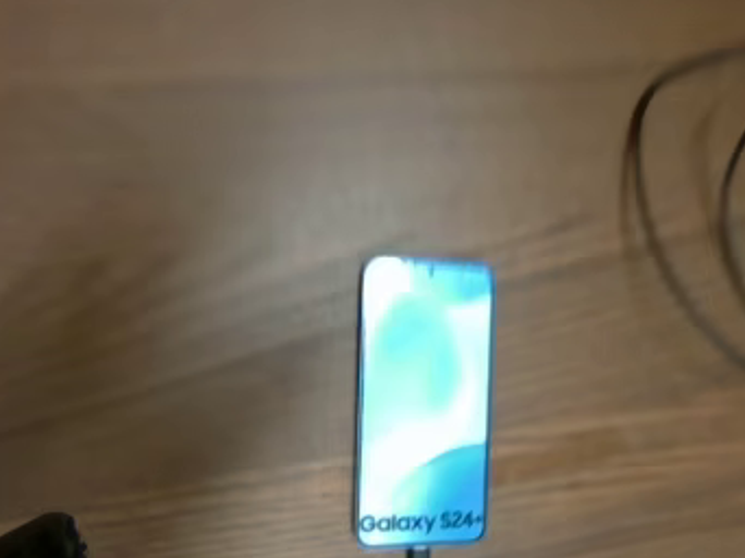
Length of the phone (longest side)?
around 6.3 in
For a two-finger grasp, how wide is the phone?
around 3.0 in
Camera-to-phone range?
around 15.6 in
